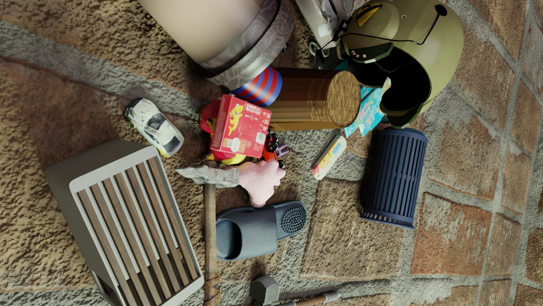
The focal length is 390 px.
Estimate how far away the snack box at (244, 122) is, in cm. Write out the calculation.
Edges: (246, 101), (235, 154)
Actual size ≈ 9.1 cm
Size in the image = sqrt((246 - 235)^2 + (154 - 101)^2) = 54 px
Distance = focal length * actual size / size in the image = 390 * 9.1 / 54 = 65.7 cm
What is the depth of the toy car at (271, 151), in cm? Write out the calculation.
Edges: (270, 129), (259, 162)
Actual size ≈ 6.7 cm
Size in the image = sqrt((270 - 259)^2 + (162 - 129)^2) = 35 px
Distance = focal length * actual size / size in the image = 390 * 6.7 / 35 = 74.7 cm
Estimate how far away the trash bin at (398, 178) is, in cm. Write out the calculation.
Edges: (405, 128), (389, 224)
Actual size ≈ 25.7 cm
Size in the image = sqrt((405 - 389)^2 + (224 - 128)^2) = 97 px
Distance = focal length * actual size / size in the image = 390 * 25.7 / 97 = 103.3 cm
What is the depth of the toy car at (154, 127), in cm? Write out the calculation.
Edges: (130, 102), (178, 150)
Actual size ≈ 10.6 cm
Size in the image = sqrt((178 - 130)^2 + (150 - 102)^2) = 68 px
Distance = focal length * actual size / size in the image = 390 * 10.6 / 68 = 60.8 cm
